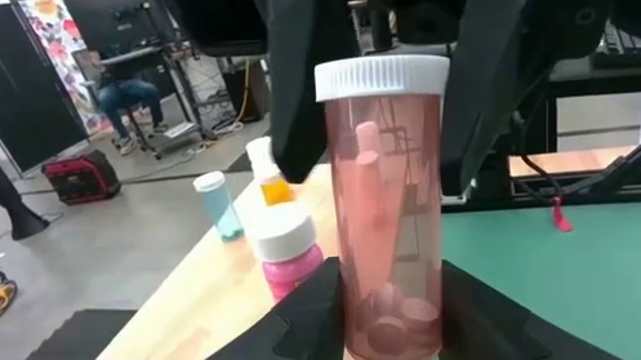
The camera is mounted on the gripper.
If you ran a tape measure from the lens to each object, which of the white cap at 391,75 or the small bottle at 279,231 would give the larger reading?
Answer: The small bottle
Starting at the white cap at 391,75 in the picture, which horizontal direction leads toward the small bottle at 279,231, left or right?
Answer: Left
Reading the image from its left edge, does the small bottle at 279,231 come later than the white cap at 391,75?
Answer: No
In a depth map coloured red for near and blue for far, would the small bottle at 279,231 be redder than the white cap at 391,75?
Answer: No
